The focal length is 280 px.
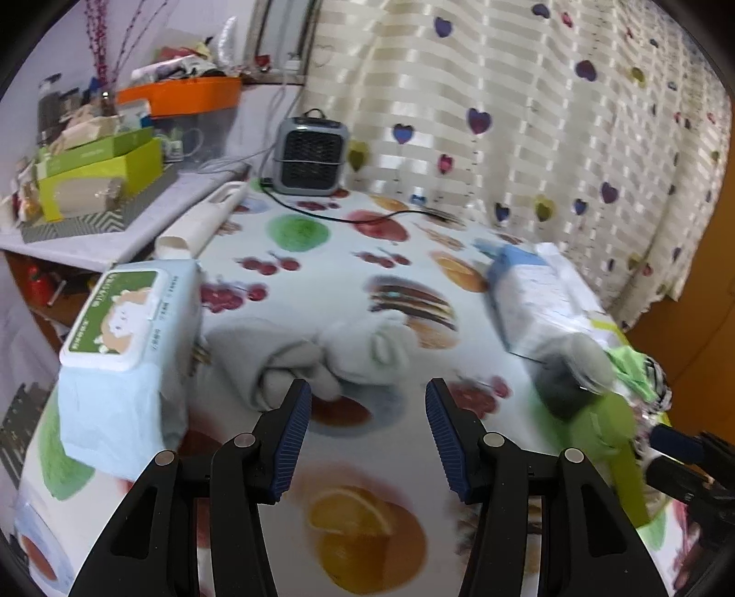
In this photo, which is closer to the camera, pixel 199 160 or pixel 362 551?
pixel 362 551

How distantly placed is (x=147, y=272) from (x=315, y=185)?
1.104 feet

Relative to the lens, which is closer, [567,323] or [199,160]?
[567,323]

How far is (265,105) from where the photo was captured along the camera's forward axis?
1.664 ft

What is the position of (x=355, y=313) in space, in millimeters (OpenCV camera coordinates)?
(-10, 1, 263)

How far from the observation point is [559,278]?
0.861 feet

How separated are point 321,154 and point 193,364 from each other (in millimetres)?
364

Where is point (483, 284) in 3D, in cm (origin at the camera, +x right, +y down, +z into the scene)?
(15.7, -3.6, 35.5)

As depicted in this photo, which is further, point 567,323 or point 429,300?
point 429,300

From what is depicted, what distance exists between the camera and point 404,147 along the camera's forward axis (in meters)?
0.52

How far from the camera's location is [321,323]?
0.24 m

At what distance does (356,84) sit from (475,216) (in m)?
0.43

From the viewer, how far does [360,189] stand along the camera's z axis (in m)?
0.60

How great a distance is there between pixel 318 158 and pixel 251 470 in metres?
0.44

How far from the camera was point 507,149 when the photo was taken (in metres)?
0.52

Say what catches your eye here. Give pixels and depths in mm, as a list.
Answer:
- fruit-print tablecloth (368, 285): 299 mm
- small heater (313, 156): 394 mm
- tissue pack (538, 294): 249 mm

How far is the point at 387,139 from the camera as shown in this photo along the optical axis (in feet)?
1.67

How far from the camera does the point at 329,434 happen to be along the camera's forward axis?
17.5 centimetres
